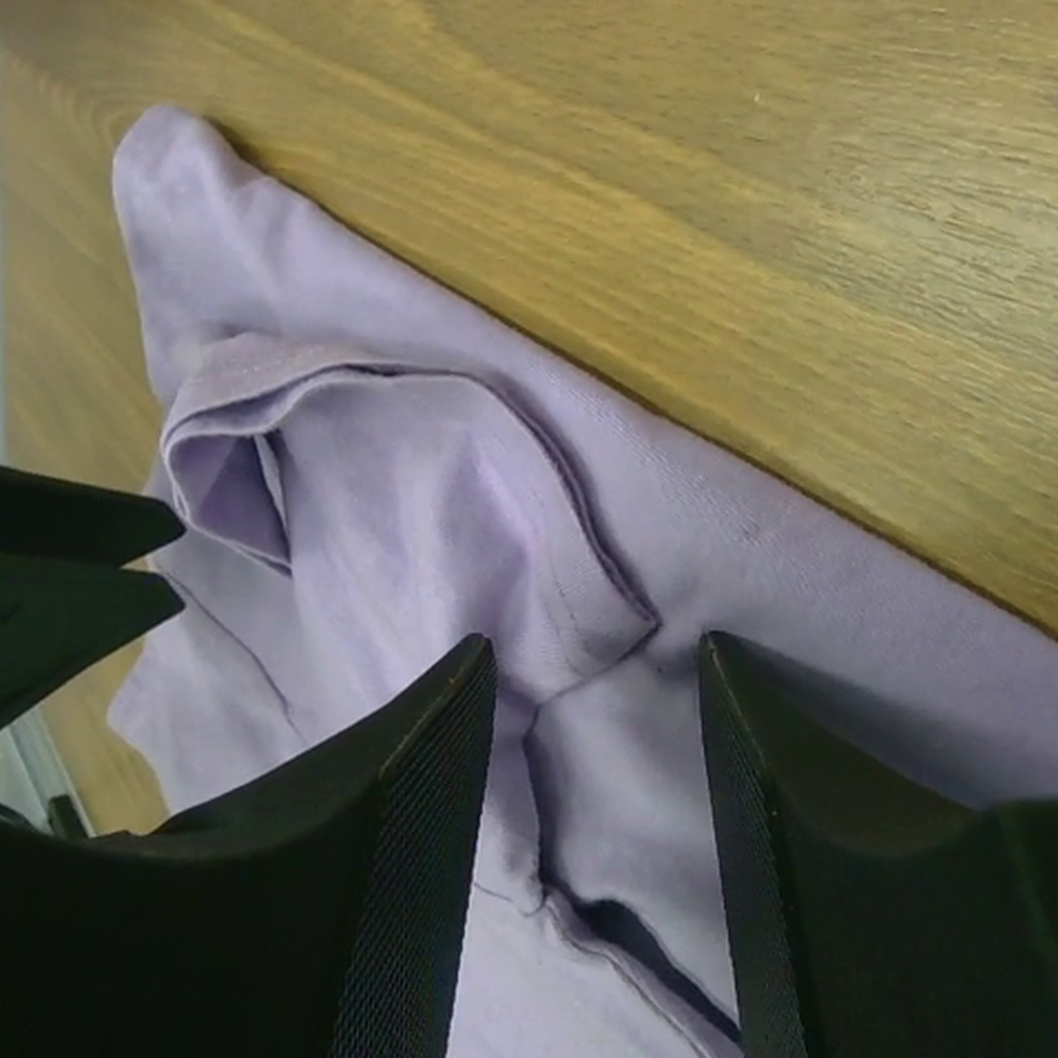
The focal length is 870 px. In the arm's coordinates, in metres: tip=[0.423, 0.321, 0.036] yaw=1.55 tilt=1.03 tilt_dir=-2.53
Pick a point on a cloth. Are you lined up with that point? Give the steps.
Cloth: pixel (397, 481)
Spot straight below the gripper: (625, 642)
Offset right in the image ≈ -0.062 m
Offset up in the image ≈ 0.028 m
Image right, in the arm's axes = (cos(yaw), sin(yaw)) = (cos(1.55), sin(1.55)) = (0.021, 1.000)
Image up, in the arm's axes = (-sin(yaw), cos(yaw)) = (-1.000, 0.021)
Move = offset right × image right + offset up × image up = -0.062 × (0.021, 1.000) + 0.028 × (-1.000, 0.021) = (-0.029, -0.061) m
Target = tip + move = (0.423, 0.321) + (-0.029, -0.061) = (0.394, 0.260) m
Distance to move = √((-0.029)² + (-0.061)²) = 0.068 m
Lined up (within 0.02 m)? 0.068 ≥ 0.02, so no
